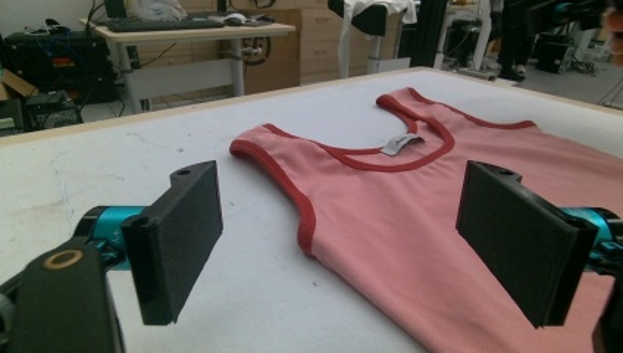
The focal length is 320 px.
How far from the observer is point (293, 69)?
265.8 centimetres

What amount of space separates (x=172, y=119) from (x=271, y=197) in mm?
191

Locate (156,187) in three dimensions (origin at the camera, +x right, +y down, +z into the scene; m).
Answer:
(-0.113, 0.009, 0.234)

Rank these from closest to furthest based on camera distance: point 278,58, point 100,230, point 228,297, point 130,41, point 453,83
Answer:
point 100,230, point 228,297, point 453,83, point 130,41, point 278,58

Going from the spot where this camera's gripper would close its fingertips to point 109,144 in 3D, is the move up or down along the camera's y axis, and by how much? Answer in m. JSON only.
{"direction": "up", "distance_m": 0.035}

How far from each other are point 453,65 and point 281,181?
3.59 meters

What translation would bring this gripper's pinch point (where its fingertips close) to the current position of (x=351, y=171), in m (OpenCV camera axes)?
(0.024, -0.010, 0.149)

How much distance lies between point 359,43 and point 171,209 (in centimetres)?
298.3

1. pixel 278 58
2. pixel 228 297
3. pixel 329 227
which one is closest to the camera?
pixel 228 297

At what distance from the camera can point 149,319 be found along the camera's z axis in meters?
0.07

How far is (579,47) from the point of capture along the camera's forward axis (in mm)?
3595

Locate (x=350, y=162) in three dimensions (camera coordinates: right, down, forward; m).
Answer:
(0.034, -0.011, 0.267)

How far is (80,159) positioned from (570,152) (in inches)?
17.65

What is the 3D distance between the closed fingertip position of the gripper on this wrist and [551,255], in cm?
6.2

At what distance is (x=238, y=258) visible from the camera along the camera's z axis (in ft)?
0.58

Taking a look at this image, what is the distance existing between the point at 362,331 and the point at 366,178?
0.445 feet

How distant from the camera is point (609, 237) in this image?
7.1cm

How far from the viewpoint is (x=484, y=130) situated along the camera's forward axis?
0.37 metres

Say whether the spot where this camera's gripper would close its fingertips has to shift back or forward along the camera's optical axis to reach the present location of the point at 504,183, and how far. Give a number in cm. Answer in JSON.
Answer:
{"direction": "back", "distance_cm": 2.7}

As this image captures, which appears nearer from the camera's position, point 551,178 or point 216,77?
point 551,178

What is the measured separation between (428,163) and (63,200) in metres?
0.28

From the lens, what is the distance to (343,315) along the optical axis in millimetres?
147

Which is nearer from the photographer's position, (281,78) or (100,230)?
(100,230)

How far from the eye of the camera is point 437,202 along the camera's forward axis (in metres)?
0.23

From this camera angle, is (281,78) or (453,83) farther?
(281,78)

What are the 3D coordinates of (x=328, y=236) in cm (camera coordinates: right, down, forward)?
(1.1, 3.6, 18.8)

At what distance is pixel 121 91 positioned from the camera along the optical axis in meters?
2.14
